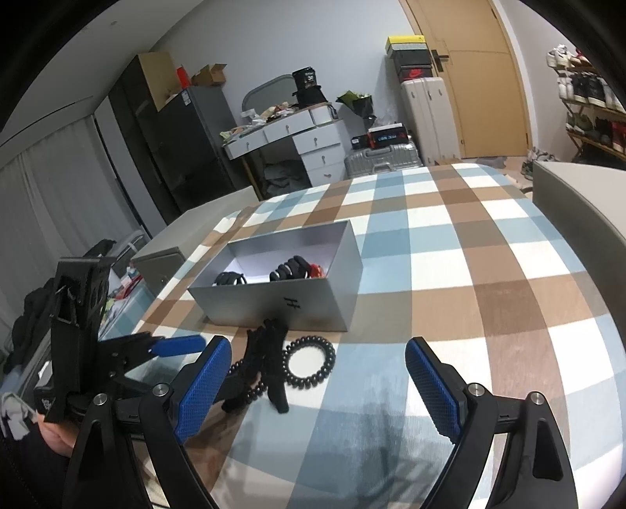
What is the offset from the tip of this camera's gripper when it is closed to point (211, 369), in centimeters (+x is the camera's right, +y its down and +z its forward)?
(-4.7, 0.4, -4.0)

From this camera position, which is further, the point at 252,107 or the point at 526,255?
the point at 252,107

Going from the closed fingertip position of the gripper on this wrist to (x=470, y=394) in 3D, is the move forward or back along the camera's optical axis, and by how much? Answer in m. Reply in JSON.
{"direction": "back", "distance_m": 0.064}

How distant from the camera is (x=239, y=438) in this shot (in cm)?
15.6

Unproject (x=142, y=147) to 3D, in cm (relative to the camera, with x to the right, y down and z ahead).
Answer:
(-199.5, -140.4, 189.5)

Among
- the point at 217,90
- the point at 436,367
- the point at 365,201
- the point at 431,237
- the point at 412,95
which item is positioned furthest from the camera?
the point at 217,90

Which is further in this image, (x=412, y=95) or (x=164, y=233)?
(x=412, y=95)

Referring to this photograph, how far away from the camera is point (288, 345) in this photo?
21.5cm

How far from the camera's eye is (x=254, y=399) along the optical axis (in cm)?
18.4

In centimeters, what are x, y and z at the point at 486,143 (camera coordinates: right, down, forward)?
(148.3, -114.4, 154.6)

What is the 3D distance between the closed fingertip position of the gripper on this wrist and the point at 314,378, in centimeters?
6.9

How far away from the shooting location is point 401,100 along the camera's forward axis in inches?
61.00

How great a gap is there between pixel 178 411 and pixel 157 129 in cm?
271.6

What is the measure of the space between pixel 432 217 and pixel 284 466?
13.67 inches

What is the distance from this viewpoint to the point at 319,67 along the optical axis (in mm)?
1510

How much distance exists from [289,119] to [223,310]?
169.1 cm

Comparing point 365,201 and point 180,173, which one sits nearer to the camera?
point 365,201

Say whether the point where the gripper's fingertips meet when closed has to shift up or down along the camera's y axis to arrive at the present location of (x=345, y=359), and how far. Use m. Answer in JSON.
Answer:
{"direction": "down", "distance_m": 0.037}

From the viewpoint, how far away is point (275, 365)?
7.51 inches

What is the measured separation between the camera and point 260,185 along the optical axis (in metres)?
2.10

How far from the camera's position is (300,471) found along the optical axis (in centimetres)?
12.4

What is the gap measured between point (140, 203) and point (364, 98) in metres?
2.87

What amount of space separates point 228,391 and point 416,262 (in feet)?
0.75

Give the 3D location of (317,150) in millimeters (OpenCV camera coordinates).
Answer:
(-17, -899, 1627)

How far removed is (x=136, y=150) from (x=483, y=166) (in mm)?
3152

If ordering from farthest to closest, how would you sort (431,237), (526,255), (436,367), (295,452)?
(431,237)
(526,255)
(295,452)
(436,367)

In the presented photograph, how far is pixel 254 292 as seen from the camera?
0.22 meters
